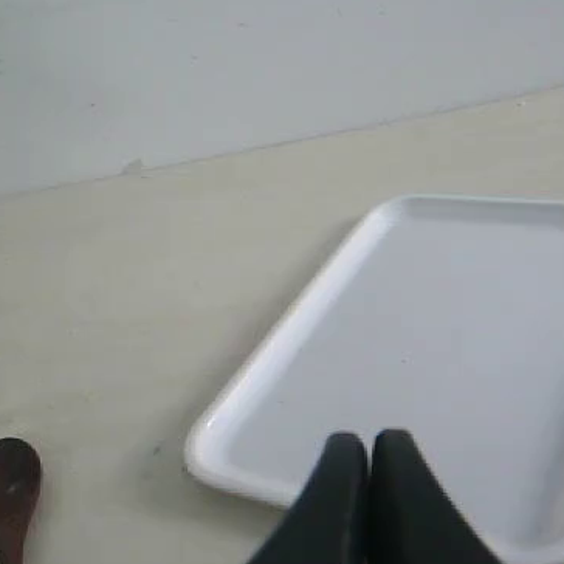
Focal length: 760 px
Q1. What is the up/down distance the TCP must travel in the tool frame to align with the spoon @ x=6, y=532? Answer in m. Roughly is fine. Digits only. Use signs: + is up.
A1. -0.16

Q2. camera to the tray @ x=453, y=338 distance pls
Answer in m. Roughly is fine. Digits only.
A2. 0.42

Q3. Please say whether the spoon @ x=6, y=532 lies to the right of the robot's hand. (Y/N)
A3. N.

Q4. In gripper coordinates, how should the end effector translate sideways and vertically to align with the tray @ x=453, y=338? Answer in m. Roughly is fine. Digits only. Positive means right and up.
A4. +0.05, -0.10

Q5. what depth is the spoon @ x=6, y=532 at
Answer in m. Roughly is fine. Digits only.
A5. 0.36

